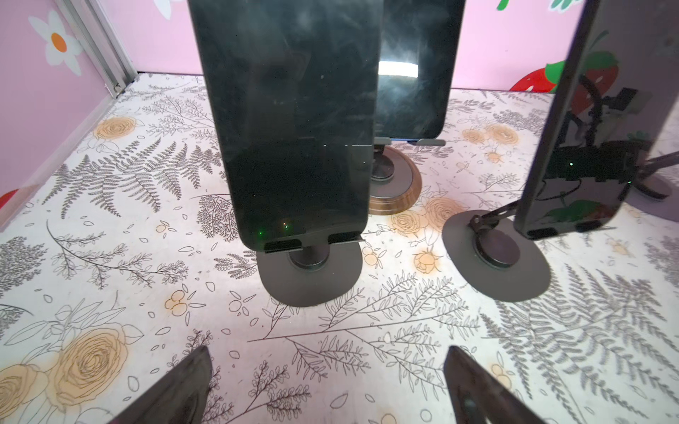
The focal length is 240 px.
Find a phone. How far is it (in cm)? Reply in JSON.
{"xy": [291, 55], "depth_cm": 9.4}
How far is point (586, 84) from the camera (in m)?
0.11
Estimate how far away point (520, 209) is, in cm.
14.0
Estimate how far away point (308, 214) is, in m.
0.13
